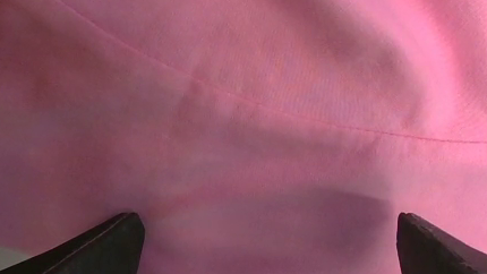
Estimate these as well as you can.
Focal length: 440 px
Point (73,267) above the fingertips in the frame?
Nope.
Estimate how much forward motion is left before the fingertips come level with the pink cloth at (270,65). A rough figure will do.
3 centimeters forward.
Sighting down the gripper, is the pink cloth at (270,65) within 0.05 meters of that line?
yep
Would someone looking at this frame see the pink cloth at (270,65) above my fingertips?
Yep.
